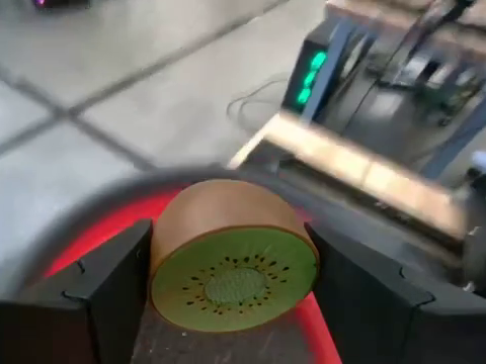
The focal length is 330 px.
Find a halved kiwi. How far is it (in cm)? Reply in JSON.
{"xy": [235, 253], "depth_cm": 8.2}
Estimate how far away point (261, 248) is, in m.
0.082
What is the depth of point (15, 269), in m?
0.147
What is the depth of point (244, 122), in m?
2.039
